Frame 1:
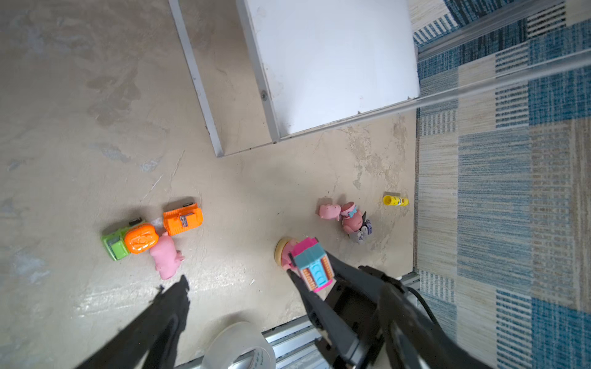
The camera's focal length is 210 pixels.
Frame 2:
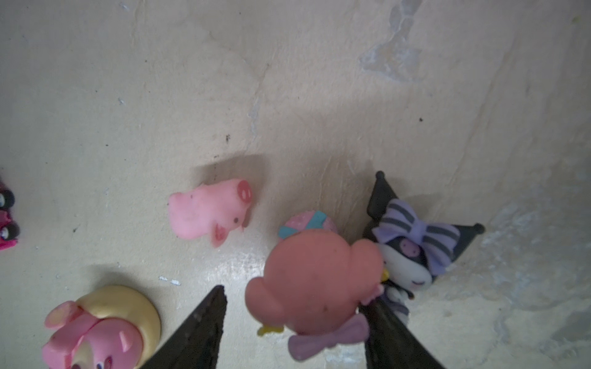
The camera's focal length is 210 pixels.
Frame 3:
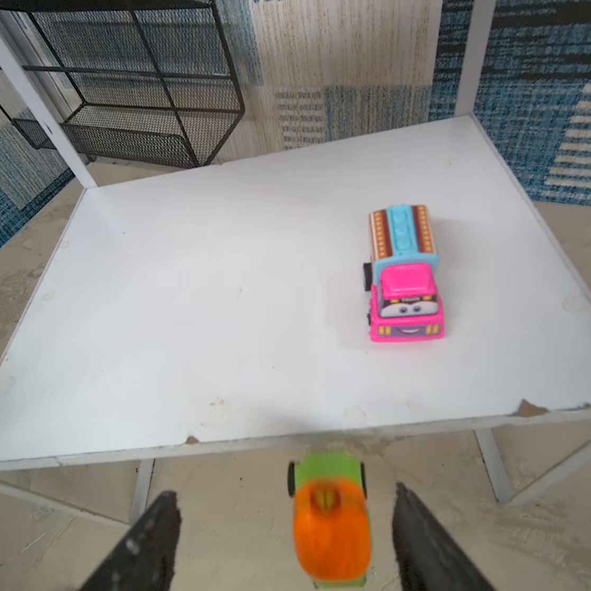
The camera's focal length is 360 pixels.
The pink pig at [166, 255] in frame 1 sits 9.6 inches from the camera.
